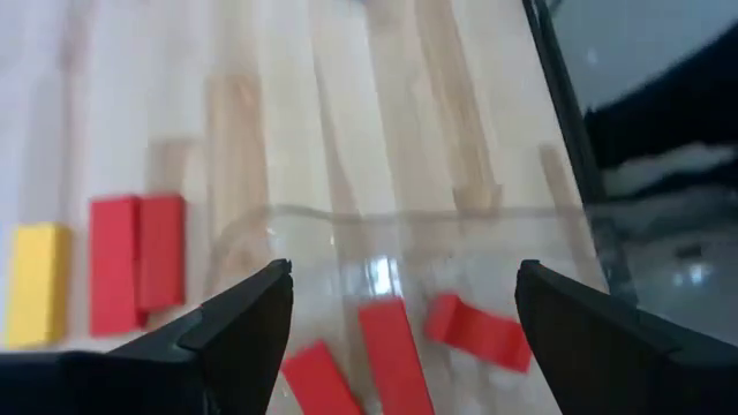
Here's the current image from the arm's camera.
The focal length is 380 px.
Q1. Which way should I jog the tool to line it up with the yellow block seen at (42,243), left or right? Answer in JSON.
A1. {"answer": "left"}

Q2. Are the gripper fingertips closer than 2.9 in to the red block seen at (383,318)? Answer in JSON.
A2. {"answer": false}

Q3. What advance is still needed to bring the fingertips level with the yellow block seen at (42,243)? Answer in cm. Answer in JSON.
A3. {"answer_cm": 11.8}

